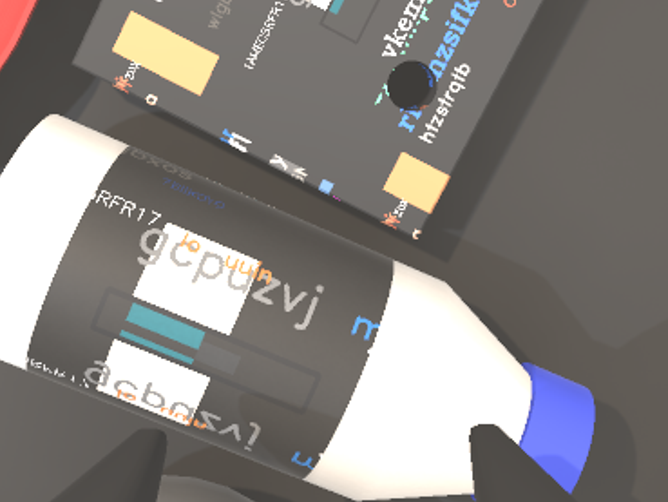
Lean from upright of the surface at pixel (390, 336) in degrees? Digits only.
53
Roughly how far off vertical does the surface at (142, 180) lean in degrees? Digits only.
28
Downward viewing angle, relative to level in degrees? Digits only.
79
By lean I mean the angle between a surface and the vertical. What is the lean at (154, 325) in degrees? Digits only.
90
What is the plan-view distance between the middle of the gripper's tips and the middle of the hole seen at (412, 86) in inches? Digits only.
2.2
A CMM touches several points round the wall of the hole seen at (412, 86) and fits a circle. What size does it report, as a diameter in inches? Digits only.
0.4
